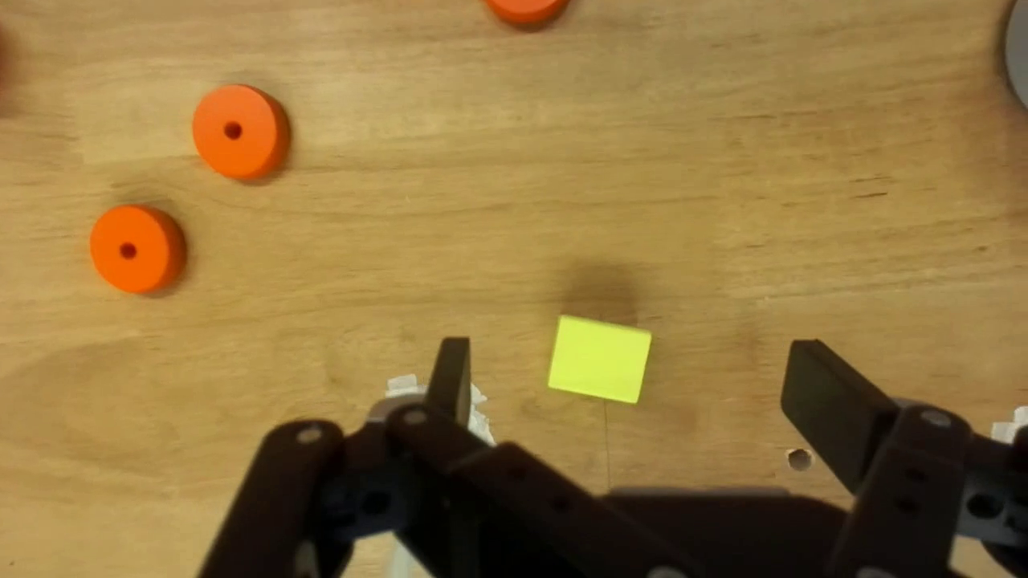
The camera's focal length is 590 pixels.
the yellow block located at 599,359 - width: 3.5 cm
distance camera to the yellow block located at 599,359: 21.8 cm
